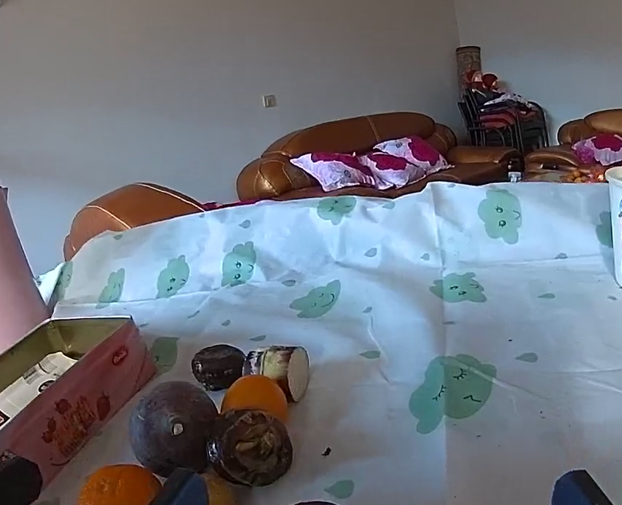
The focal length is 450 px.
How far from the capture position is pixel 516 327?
283mm

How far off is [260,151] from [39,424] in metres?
2.989

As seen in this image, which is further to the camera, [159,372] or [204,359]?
[159,372]

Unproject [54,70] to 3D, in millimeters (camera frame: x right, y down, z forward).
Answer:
(-1494, -1123, 2141)

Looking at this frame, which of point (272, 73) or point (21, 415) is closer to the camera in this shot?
point (21, 415)

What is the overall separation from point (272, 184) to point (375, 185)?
62.9 centimetres

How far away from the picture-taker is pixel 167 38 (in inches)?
100.91

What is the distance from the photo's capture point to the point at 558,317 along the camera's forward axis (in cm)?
28.4

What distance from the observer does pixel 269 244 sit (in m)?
0.503

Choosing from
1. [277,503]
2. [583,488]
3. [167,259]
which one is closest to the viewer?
[583,488]

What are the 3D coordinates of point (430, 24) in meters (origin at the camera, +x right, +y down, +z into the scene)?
(1.110, -2.428, 4.102)

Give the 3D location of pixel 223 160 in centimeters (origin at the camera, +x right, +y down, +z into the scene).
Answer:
(-58.7, -62.9, 293.2)

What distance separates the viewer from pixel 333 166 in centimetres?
268.3

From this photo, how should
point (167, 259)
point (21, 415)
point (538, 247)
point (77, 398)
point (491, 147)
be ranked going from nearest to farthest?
1. point (21, 415)
2. point (77, 398)
3. point (538, 247)
4. point (167, 259)
5. point (491, 147)

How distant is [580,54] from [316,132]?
8.930ft

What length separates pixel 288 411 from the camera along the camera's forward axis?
249mm

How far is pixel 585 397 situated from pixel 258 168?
9.074 ft

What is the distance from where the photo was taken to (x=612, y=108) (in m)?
3.391

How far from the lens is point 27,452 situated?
0.714ft

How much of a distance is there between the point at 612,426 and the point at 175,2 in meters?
3.153

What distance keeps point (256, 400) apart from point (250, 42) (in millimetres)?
3177

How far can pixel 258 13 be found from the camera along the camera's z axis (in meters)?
2.938

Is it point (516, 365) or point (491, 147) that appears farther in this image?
point (491, 147)
